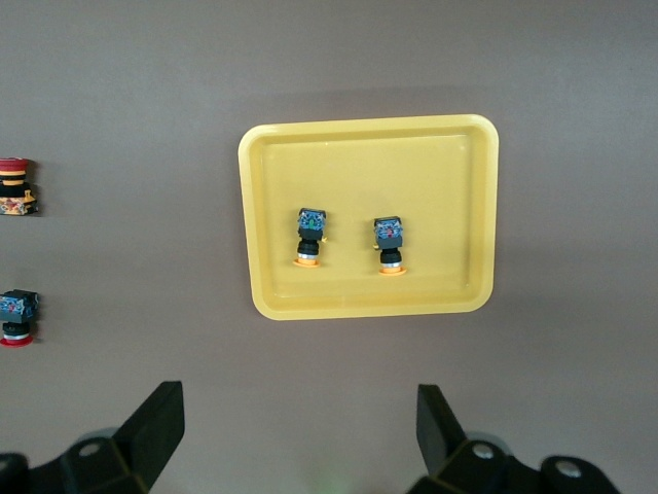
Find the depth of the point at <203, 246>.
I'd say 0.571 m.

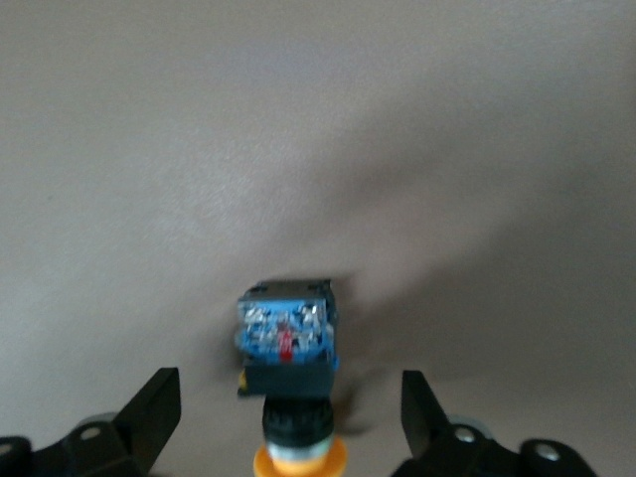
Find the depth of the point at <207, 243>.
I'd say 0.170 m.

